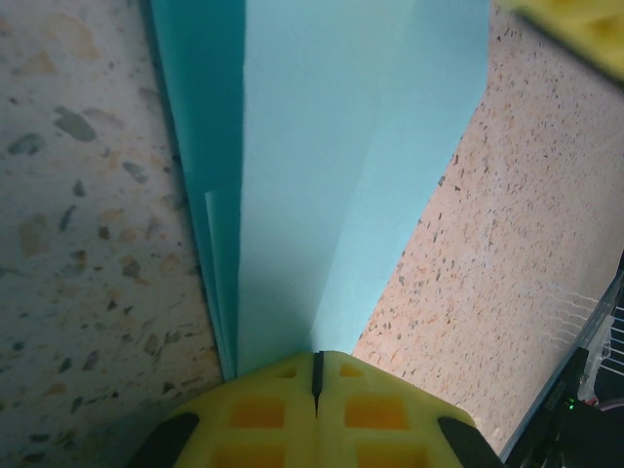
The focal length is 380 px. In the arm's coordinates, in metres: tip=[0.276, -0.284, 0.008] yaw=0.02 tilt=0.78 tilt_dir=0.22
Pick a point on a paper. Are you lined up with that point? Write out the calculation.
Paper: at (315, 166)
Where the gripper would land if lowered vertically: (310, 368)
Error right in the picture: about -0.001 m
Error up in the picture: about 0.050 m
Picture right, in the arm's axes = (cos(yaw), sin(yaw)) = (cos(0.02), sin(0.02)) = (1.000, 0.020)
Picture up, in the arm's axes = (-sin(yaw), cos(yaw)) = (-0.020, 1.000)
Move = error right * picture right + error up * picture up = -0.001 * (1.000, 0.020) + 0.050 * (-0.020, 1.000) = (-0.002, 0.050) m
Goal = tip + move = (0.276, -0.284) + (-0.002, 0.050) = (0.274, -0.234) m
Length of the move = sqrt((-0.002)^2 + 0.050^2) = 0.050 m
Lined up (within 0.02 m)? 0.050 >= 0.02, so no
